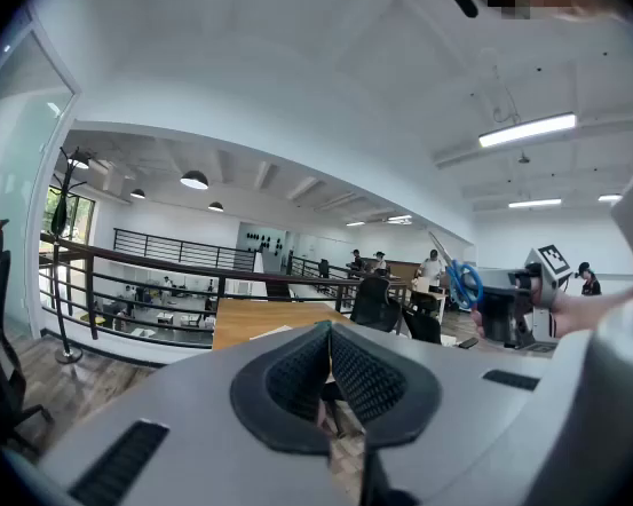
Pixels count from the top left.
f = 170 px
Pixel (204, 140) is how far from the camera (cm)? Number only. 132
How much distance separates the camera from pixel (468, 151) (cm)? Number only. 233
Tell me: pixel (340, 103) or pixel (480, 259), which is nearer the camera? pixel (340, 103)
Tell me how far into the scene pixel (356, 86) sits, measured from the camera. I need it in cm. Number only. 189
What is the depth value of pixel (374, 113) (cm)? Number only. 223
